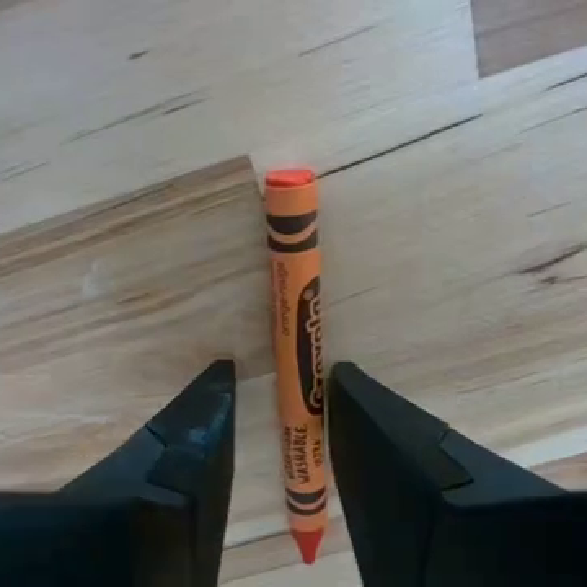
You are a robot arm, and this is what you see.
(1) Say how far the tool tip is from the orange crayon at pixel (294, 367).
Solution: 19 mm
